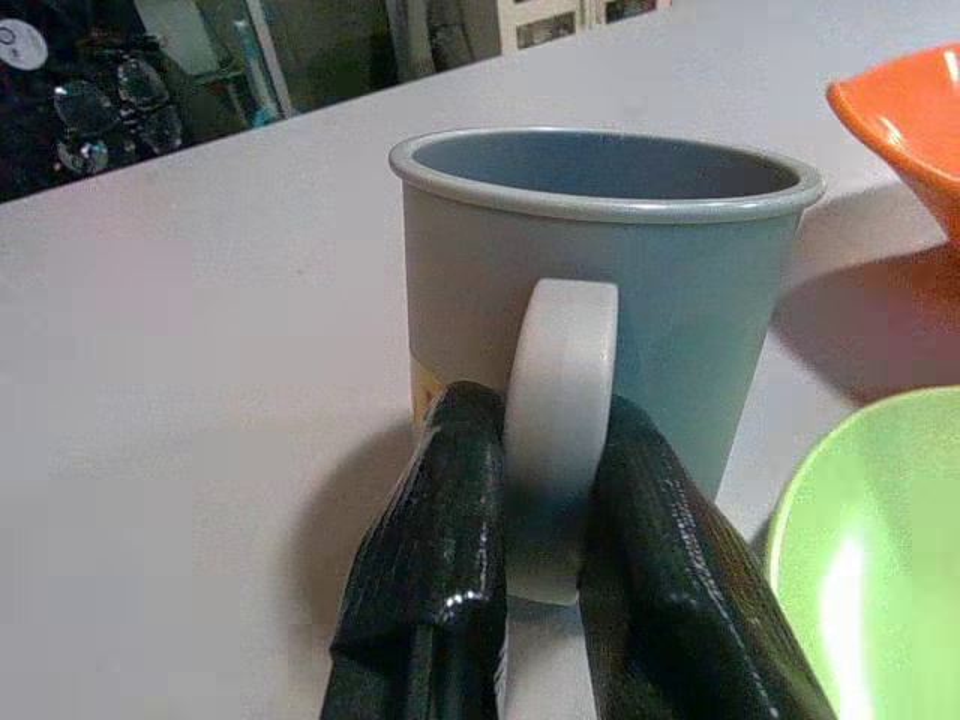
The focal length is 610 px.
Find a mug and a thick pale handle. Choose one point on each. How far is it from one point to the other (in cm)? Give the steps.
Mug: pixel (600, 287), depth ≈ 9.0 cm
Thick pale handle: pixel (558, 428), depth ≈ 7.1 cm
Offset across the image ≈ 2.1 cm
Depth offset = 9.0 - 7.1 = 1.9 cm
Straight-line distance = √(offset across the image² + depth offset²) = √(2.1² + 1.9²) = 2.8 cm
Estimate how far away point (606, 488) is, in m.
0.070
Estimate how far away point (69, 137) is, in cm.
59.4
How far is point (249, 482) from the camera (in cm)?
16.8
